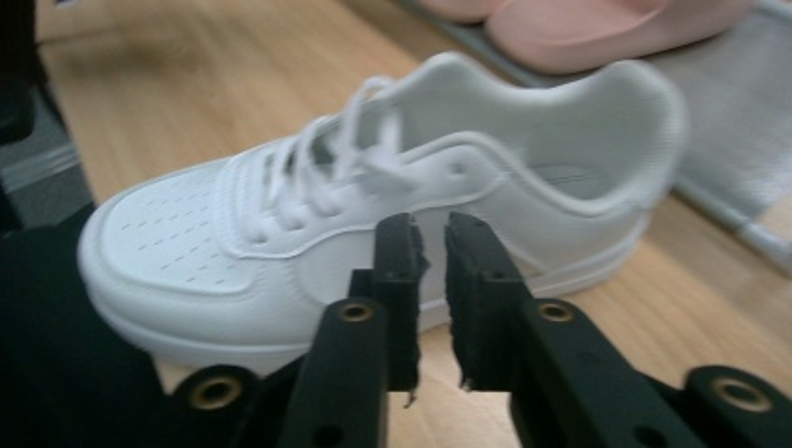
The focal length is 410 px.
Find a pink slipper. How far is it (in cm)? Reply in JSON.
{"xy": [563, 36], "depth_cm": 30.2}
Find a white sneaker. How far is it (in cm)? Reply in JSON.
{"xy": [223, 247], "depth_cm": 16.4}
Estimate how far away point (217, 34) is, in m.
0.363
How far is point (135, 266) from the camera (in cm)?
16.8
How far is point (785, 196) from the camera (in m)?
0.252
